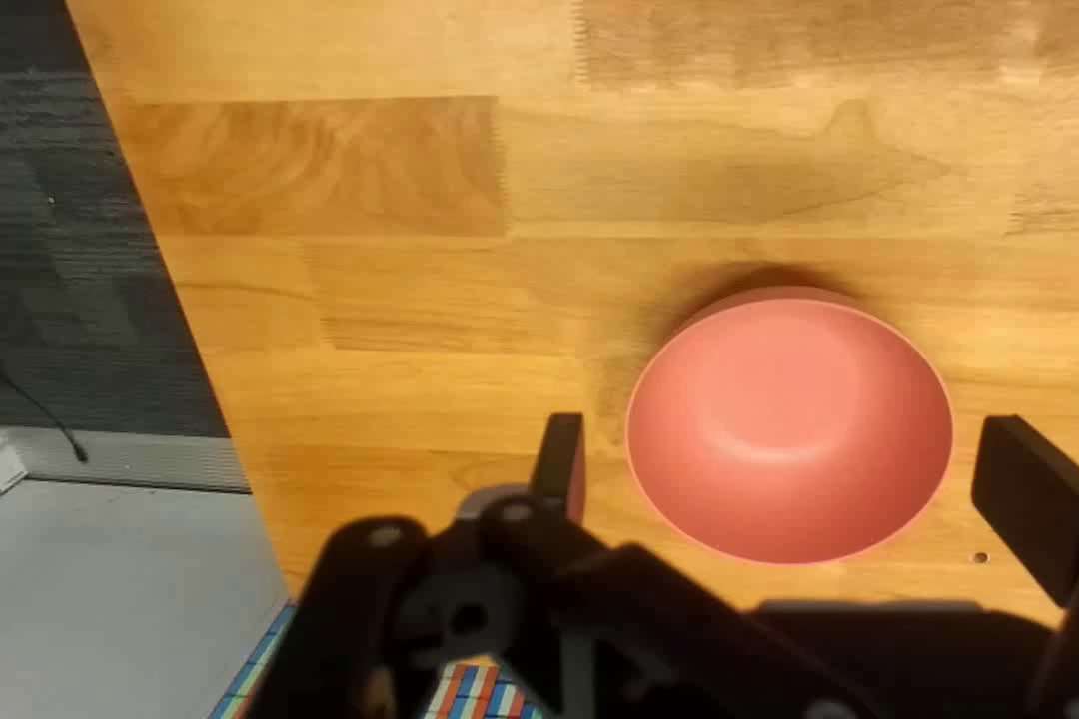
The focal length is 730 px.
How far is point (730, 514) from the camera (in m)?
0.450
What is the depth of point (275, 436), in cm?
51.2
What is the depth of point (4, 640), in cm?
130.0
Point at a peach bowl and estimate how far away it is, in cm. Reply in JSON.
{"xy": [788, 429], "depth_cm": 45.6}
